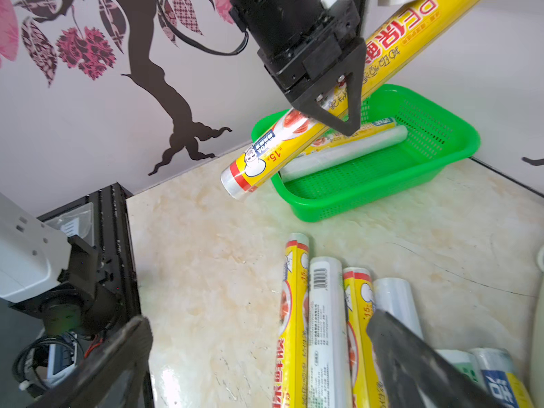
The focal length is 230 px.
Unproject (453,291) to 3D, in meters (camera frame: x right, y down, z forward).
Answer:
(0.264, 0.119, 0.353)

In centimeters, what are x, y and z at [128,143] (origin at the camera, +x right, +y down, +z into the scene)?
(-34.4, -13.5, 52.3)

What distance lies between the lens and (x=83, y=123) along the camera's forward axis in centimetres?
45.4

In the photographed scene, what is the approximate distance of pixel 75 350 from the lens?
1.087 feet

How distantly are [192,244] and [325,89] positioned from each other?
0.35 meters

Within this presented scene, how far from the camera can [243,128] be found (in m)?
0.65

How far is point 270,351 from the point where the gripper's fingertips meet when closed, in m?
0.27

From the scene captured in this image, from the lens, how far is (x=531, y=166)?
465 millimetres

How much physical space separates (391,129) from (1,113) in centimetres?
76.7

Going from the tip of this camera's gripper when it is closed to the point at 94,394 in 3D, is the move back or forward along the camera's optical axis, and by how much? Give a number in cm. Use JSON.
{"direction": "back", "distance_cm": 3.4}

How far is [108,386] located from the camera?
0.222 feet

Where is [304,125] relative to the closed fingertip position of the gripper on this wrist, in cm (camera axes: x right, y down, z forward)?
(3.7, -12.2, 13.4)

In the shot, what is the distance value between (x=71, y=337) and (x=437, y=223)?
62.1cm

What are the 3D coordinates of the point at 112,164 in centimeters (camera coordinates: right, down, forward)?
(-39.1, -9.0, 53.3)

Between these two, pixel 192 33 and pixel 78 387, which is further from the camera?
pixel 192 33

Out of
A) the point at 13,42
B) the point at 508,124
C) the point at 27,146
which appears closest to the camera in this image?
the point at 13,42

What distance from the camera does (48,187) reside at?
1.618 feet

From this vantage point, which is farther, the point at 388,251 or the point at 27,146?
the point at 27,146

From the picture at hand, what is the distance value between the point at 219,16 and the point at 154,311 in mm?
549

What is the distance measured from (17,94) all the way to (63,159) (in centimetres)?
13.4

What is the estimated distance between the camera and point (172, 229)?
1.515 ft

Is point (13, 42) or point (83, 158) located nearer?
point (13, 42)

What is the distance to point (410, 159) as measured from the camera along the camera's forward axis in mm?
515

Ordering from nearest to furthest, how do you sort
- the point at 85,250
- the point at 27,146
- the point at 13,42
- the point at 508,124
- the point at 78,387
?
the point at 78,387 < the point at 85,250 < the point at 13,42 < the point at 27,146 < the point at 508,124

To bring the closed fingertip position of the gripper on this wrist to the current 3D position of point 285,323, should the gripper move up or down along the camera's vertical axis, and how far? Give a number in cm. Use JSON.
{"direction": "down", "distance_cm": 10.0}

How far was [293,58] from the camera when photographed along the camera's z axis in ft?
0.54

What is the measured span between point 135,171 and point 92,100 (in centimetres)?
17.7
